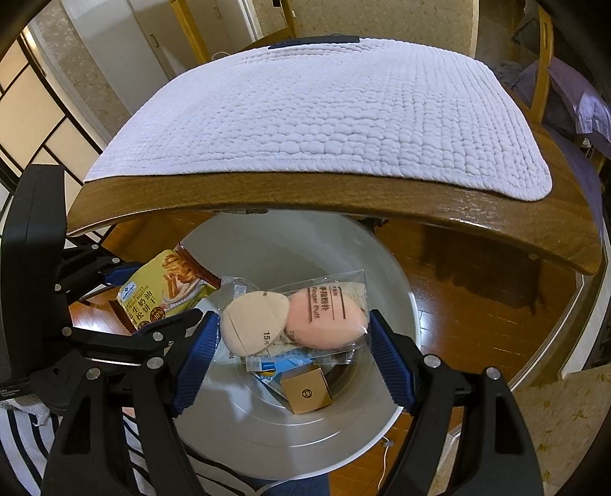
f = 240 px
1. The small brown box at x=305, y=393 — depth?
(a) 10.8 inches
(b) 21.9 inches
(c) 44.5 inches
(a)
2. depth from camera for the bin at x=237, y=427
(a) 8.7 inches
(b) 4.2 inches
(a)
3. Quick one: depth of the white quilted mat at x=325, y=122?
(a) 19.1 inches
(b) 32.3 inches
(c) 11.2 inches
(d) 6.6 inches
(d)
4. Now find how far the white quilted mat at x=325, y=122 is from the wood floor at x=477, y=305.
(a) 9.5 inches
(b) 40.8 inches
(c) 19.7 inches
(b)
5. checking depth order, the wood floor at x=477, y=305 or the biscuit packet at x=164, y=289 nearer the camera?
(a) the biscuit packet
(b) the wood floor
(a)
6. Which one is less deep in the scene, the spot at x=143, y=102 or the wooden table at x=420, y=202?
(a) the wooden table at x=420, y=202
(b) the spot at x=143, y=102
(a)
